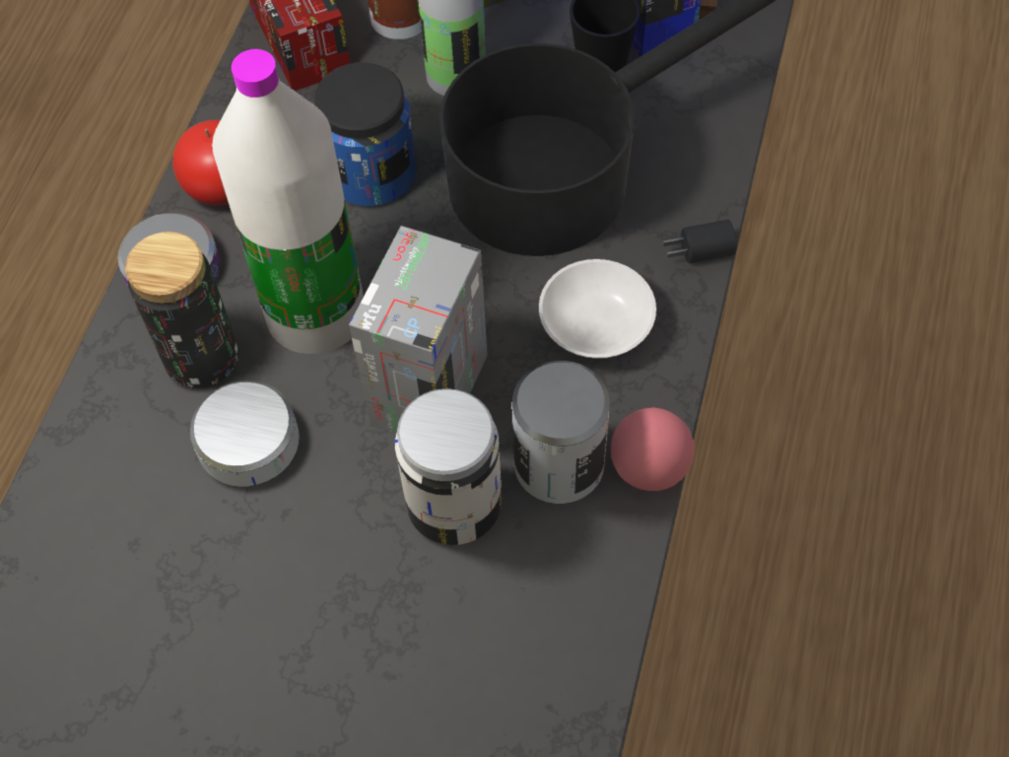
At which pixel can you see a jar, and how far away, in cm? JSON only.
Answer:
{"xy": [449, 466], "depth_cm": 100.8}

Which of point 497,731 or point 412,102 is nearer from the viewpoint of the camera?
point 497,731

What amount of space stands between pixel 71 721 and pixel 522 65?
68.1 cm

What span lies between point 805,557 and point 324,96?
3.857 ft

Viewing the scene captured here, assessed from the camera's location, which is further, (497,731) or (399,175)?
(399,175)

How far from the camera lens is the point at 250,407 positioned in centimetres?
114.3

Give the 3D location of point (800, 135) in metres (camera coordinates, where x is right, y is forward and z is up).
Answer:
(0.528, 2.486, 0.433)

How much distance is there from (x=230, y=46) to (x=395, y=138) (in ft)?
0.907

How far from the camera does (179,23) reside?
2656 mm

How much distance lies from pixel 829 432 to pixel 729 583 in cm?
30.6

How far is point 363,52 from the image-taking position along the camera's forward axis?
1.384m

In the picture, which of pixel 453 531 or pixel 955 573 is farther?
pixel 955 573

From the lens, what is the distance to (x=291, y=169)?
3.295 ft

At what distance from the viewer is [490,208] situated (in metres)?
1.209

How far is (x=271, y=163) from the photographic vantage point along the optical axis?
3.274ft

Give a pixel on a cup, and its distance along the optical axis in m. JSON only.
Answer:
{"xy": [605, 23], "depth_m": 1.348}

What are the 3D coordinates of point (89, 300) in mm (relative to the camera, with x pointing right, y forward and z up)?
(-697, 2340, 131)

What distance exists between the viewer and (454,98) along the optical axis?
124.8 cm

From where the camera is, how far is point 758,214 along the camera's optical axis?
240.0 centimetres
